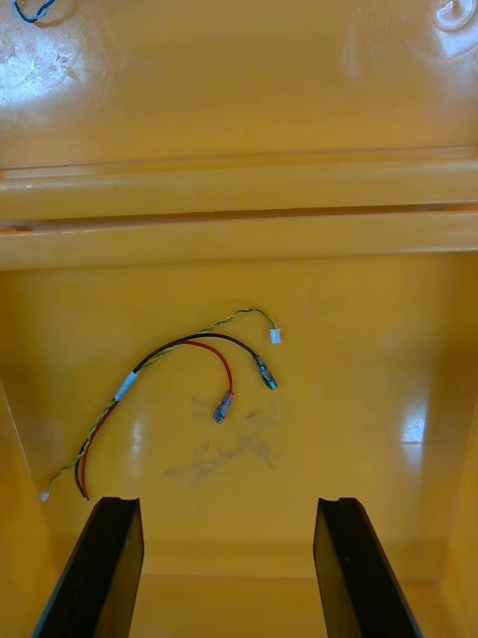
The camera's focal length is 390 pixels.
How far off is the double bin walls located at (239,214) from whoever took this picture? No need to be exact.
Answer: 14 cm
Depth estimate for the surface at (262,375), please. No need to be exact.
Answer: 24 cm
Let me know whether the surface at (323,472) is farther from the camera than 60 cm.
Answer: No
Judging from the image, how far is the surface at (405,26) from the double bin walls located at (239,214)? No need to be exact.
Answer: 12 cm
